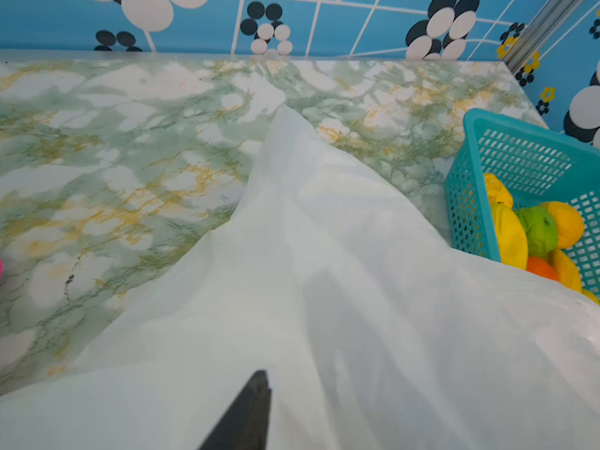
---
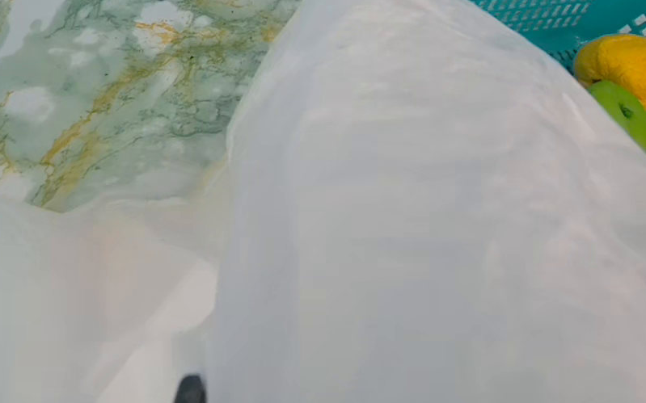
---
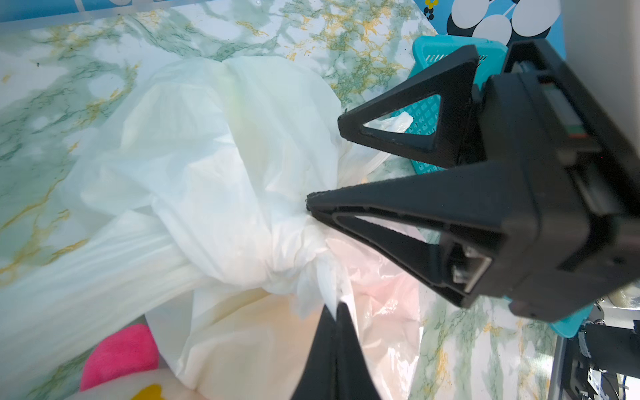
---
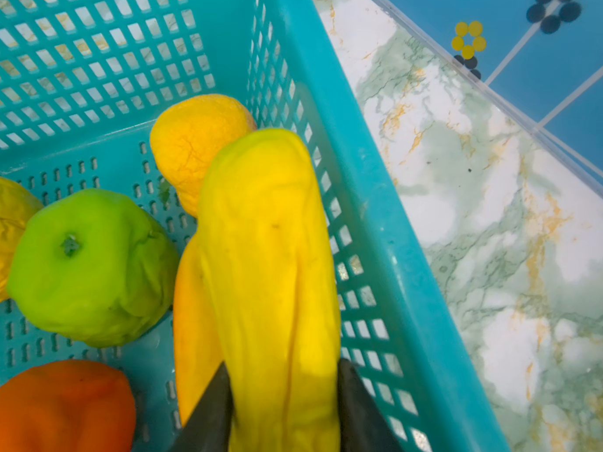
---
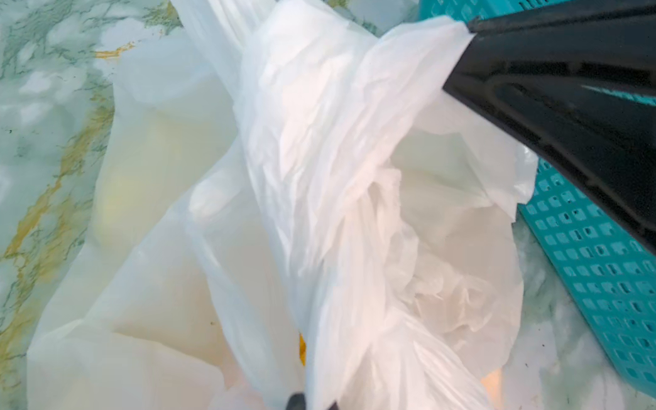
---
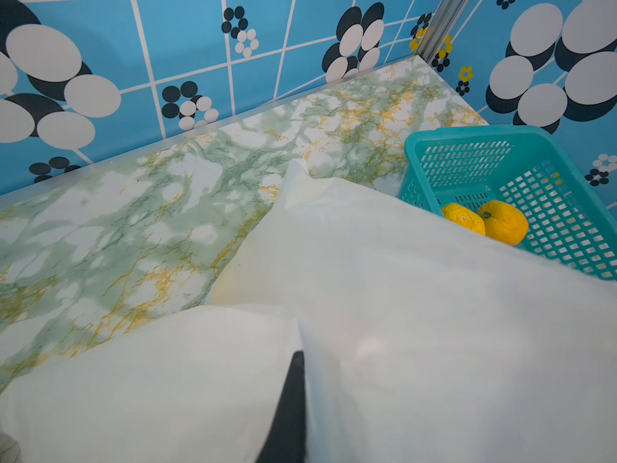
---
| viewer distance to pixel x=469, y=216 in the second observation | 85 mm |
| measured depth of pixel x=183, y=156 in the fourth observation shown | 142 mm |
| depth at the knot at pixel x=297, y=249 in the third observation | 91 mm |
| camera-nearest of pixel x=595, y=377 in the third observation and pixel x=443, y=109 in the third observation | pixel x=443, y=109 in the third observation |
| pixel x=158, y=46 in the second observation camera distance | 387 mm |
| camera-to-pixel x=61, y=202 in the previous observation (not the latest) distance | 235 mm |
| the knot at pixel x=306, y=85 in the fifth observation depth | 93 mm |
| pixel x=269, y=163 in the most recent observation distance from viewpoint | 400 mm |
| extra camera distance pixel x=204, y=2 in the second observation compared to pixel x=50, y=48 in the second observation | 59 mm |
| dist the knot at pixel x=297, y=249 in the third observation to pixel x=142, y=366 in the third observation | 153 mm |
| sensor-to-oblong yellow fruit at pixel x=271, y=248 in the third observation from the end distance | 76 mm |
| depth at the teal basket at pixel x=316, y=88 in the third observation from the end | 102 mm |
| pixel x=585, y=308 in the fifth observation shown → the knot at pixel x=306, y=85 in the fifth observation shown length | 270 mm |
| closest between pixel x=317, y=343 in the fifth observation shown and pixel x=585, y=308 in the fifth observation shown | pixel x=317, y=343 in the fifth observation shown |
